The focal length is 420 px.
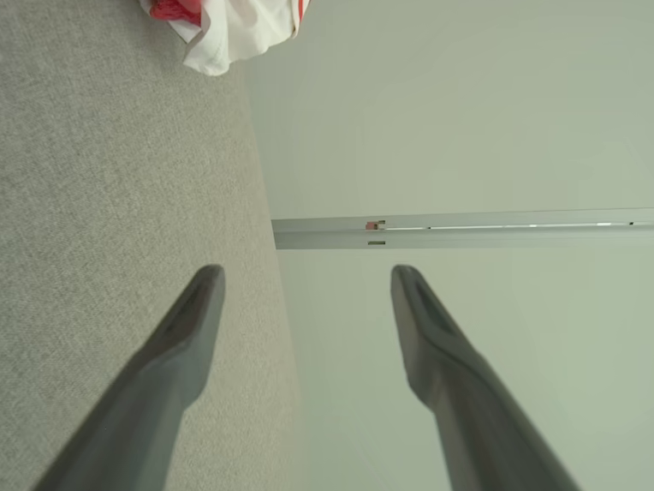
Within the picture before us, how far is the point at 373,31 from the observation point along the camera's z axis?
0.662 meters

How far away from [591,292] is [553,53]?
1.517ft

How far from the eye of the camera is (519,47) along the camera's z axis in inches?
25.73

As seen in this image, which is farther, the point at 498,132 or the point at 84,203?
the point at 498,132

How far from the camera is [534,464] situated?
0.062m

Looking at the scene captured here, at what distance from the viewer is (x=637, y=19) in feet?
2.029

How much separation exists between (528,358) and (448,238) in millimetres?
352

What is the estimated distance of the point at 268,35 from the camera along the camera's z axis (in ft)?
0.755

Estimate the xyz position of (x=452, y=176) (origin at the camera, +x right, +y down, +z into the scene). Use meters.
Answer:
(0.223, -0.124, 0.766)

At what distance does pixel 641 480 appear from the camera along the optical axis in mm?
1057

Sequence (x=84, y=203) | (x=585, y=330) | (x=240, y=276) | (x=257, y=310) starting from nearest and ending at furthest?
1. (x=84, y=203)
2. (x=240, y=276)
3. (x=257, y=310)
4. (x=585, y=330)

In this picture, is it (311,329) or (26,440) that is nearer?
(26,440)

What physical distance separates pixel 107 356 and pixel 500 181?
72.5 cm

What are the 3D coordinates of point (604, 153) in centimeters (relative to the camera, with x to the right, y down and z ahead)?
(45.7, -15.1, 71.7)

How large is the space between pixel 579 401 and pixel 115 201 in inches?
43.18

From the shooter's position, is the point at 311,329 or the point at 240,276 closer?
the point at 240,276

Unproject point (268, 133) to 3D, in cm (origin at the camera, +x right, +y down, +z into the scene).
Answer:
(-10.7, -20.5, 75.9)

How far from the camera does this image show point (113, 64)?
0.608 ft

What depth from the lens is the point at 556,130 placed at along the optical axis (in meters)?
0.708

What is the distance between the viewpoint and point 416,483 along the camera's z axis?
1.203m

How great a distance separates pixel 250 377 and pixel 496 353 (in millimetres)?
735

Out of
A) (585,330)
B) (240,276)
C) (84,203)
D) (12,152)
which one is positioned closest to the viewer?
(12,152)

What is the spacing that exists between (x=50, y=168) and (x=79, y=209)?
0.021m
